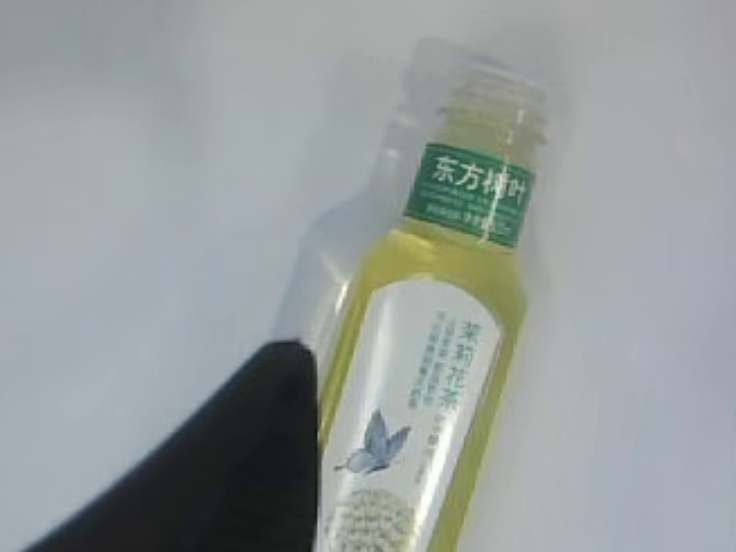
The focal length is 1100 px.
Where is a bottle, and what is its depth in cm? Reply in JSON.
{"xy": [431, 327], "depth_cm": 35.2}
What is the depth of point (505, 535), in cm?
40.5
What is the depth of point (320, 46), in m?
0.418
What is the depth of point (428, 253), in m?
0.362
